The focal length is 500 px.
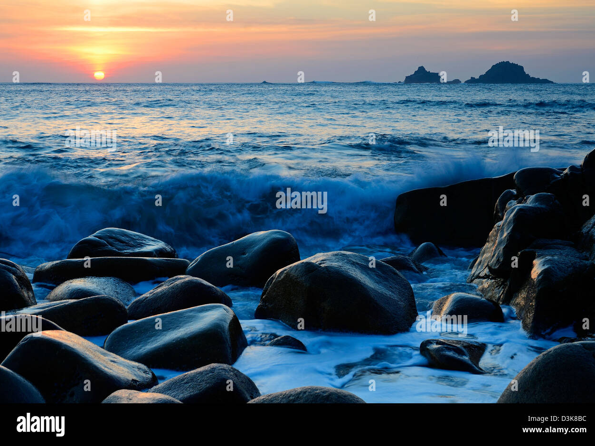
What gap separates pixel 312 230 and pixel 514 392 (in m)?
7.01

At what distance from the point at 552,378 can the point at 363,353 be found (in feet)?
5.57

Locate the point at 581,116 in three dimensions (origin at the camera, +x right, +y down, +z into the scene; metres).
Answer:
(13.92, -5.20, 24.23)

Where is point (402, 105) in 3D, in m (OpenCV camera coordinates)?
(6.49, -7.26, 30.51)

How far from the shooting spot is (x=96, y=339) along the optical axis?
410 centimetres

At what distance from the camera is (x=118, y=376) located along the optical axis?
301 centimetres

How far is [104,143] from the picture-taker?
15.8m

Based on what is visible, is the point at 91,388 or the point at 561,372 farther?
the point at 91,388

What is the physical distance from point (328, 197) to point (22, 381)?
322 inches

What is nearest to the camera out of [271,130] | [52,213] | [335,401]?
[335,401]

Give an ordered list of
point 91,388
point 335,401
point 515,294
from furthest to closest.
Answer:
point 515,294 > point 91,388 > point 335,401

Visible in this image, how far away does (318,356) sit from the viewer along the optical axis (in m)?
3.85

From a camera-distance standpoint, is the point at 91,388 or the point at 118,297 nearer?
the point at 91,388

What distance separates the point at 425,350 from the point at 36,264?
6.29m

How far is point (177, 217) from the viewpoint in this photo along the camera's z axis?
31.3ft

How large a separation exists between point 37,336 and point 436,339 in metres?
2.78

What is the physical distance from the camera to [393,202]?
32.8 ft

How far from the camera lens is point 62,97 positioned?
115ft

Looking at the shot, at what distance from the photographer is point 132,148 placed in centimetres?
1458

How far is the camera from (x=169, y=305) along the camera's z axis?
15.1 feet

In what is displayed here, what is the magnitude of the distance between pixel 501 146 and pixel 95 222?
11168 mm

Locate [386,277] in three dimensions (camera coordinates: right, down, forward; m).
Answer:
(0.85, 0.52, 4.76)

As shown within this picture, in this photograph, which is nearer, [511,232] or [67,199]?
[511,232]
